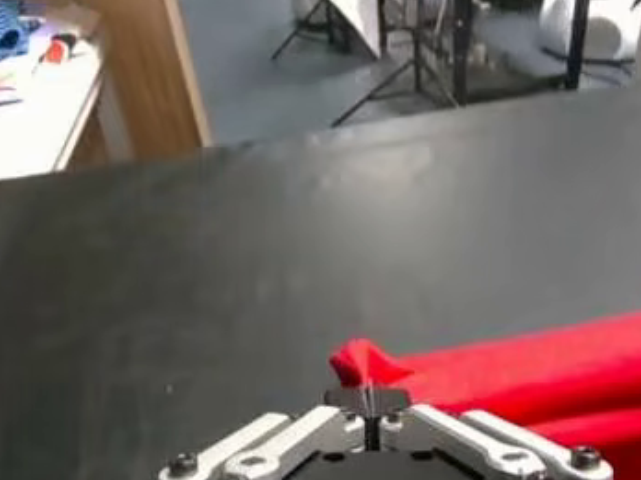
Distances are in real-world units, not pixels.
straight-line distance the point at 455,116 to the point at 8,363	425 millimetres
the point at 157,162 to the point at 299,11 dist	3425 millimetres
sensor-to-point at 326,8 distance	3258 millimetres
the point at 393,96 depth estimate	2571 millimetres
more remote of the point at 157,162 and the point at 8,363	the point at 157,162
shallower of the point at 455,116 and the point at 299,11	the point at 455,116
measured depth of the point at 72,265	442 millimetres
